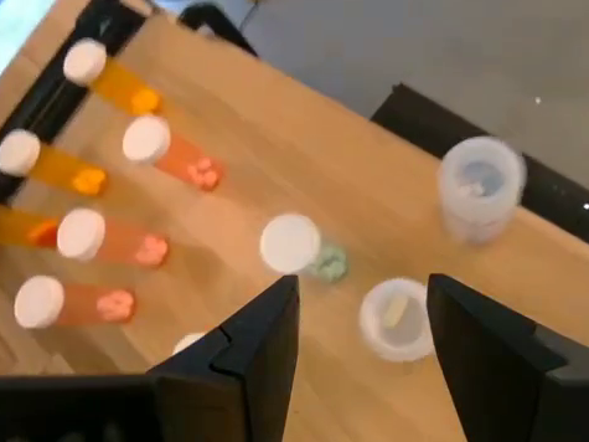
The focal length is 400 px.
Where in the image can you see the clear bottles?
[480,184]

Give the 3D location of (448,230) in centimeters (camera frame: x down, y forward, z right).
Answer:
(0.5, 20.6, 8.1)

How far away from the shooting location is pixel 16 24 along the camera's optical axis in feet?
6.477

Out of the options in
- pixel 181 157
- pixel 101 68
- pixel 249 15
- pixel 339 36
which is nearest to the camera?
pixel 181 157

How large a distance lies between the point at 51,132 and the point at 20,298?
41.8cm

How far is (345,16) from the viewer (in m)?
1.470

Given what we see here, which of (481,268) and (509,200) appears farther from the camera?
(481,268)

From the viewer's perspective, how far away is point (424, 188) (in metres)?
0.217

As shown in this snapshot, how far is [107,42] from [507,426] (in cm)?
63.4

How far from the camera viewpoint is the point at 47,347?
1.603ft

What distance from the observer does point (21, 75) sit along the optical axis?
24.83 inches

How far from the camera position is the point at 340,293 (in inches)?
8.74

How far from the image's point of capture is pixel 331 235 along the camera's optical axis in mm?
232

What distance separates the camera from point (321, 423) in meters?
0.210

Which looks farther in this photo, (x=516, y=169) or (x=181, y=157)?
(x=181, y=157)

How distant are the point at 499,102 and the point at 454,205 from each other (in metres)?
1.215

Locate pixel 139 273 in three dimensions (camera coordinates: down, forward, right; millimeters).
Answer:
(35, 278, -102)

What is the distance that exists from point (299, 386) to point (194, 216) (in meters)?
0.127
